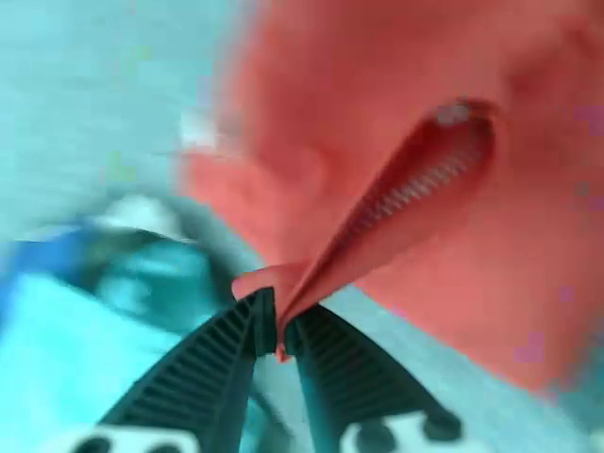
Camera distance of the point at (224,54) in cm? In this image, the depth of the point at (224,54) is roughly 22.3 centimetres.
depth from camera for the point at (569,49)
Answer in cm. The estimated depth of the point at (569,49) from the camera is 16.6 centimetres.
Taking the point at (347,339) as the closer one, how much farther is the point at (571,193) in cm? In this image, the point at (571,193) is behind the point at (347,339) by roughly 6.8 centimetres.
